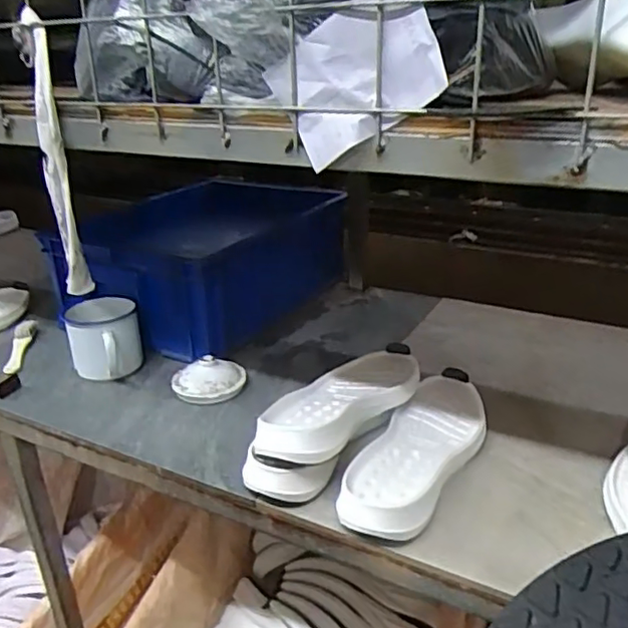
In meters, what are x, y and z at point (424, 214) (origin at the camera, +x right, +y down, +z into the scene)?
(0.458, -0.412, 2.566)

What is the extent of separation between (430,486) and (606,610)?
1.244 feet

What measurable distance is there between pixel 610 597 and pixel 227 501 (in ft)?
1.644

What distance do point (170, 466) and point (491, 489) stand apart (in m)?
0.362

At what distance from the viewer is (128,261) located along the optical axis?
3.265 ft

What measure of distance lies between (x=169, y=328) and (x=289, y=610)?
19.74 inches

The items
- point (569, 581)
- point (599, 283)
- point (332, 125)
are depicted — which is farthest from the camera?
point (599, 283)

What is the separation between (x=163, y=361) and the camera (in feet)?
3.166

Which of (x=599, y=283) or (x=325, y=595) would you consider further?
(x=599, y=283)

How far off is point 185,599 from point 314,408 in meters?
0.539

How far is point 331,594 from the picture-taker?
1039mm

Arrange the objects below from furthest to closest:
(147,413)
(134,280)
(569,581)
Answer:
(134,280) > (147,413) > (569,581)

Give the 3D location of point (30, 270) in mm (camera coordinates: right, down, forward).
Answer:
(-690, -106, 1514)

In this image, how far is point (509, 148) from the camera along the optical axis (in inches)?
15.98

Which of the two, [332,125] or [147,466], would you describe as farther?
[147,466]

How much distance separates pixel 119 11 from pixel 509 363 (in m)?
0.703

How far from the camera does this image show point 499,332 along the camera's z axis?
3.435 ft

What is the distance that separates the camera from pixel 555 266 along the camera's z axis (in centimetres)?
175.5

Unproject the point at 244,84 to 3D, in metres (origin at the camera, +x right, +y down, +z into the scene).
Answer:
(-0.055, -0.182, 0.495)

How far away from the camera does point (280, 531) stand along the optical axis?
2.153ft

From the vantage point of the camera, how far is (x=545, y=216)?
2.278m

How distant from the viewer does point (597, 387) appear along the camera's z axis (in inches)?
33.74
